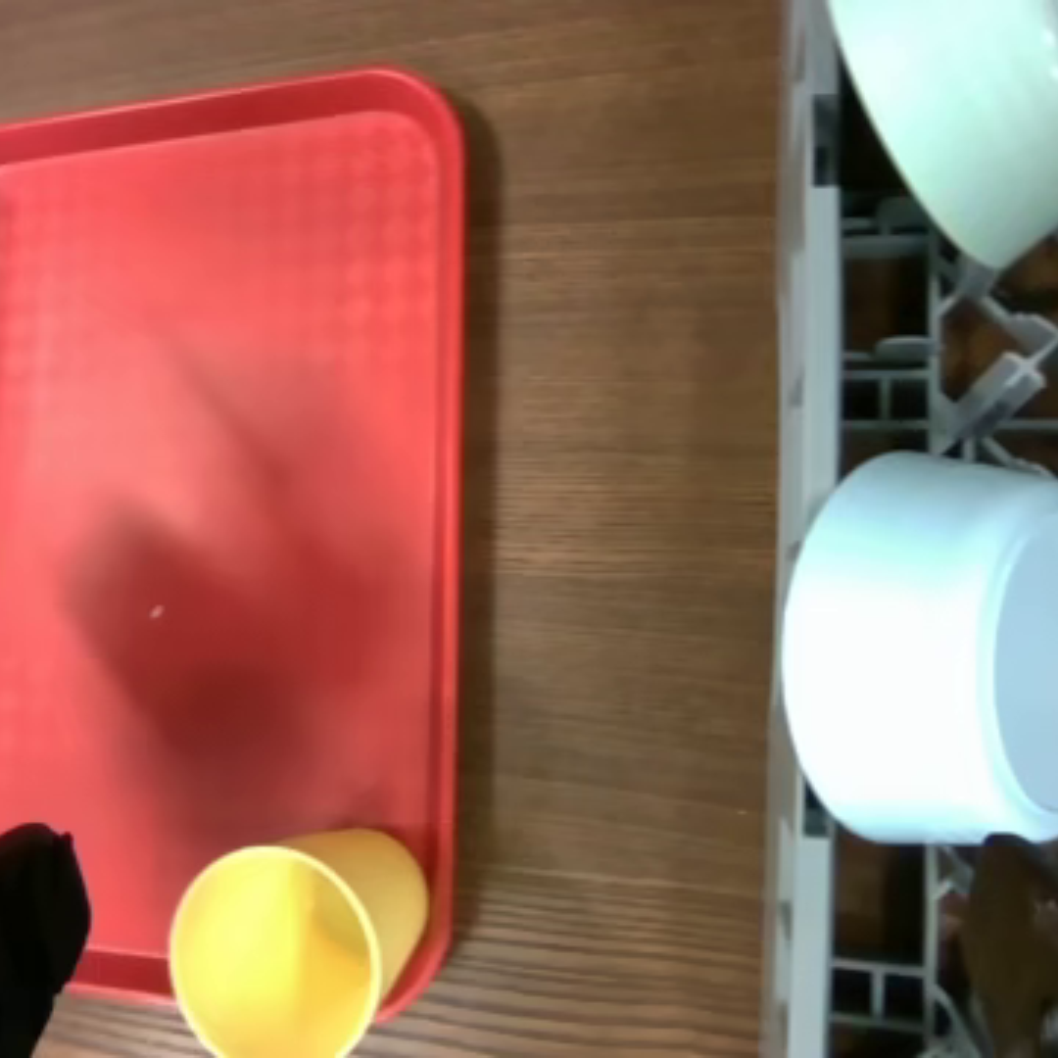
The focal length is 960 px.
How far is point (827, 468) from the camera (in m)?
0.27
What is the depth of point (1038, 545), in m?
0.24
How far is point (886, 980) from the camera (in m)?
0.34
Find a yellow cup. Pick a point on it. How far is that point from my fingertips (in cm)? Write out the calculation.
Where the fingertips would meet: pixel (511, 877), depth: about 9.5 cm
Yellow cup: pixel (298, 924), depth: about 37.3 cm
Forward = object depth - fingertip depth = 37.3 - 9.5 = 27.8 cm
Right of the fingertips: about -8.4 cm
Down from the fingertips: about 12.1 cm
Distance = sqrt(forward^2 + right^2 + down^2) = sqrt(27.8^2 + (-8.4)^2 + 12.1^2) = 31.5 cm
